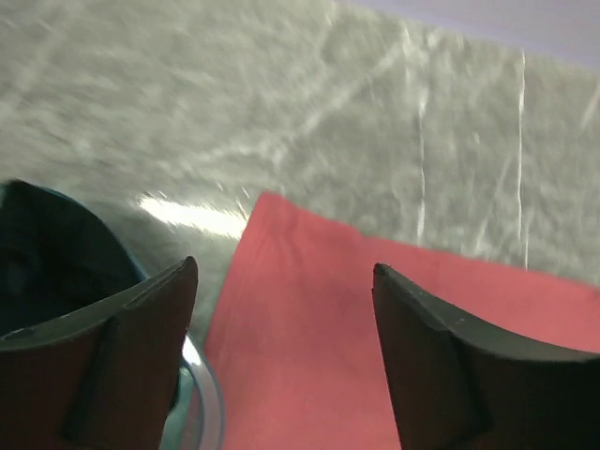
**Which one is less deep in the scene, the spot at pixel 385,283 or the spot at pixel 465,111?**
The spot at pixel 385,283

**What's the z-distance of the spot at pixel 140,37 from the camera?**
About 12.6 in

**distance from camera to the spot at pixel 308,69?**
About 13.1 in

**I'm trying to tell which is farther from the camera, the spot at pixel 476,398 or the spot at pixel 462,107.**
The spot at pixel 462,107

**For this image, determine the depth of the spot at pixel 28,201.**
About 8.0 in

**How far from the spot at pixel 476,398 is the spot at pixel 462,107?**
About 13.5 in

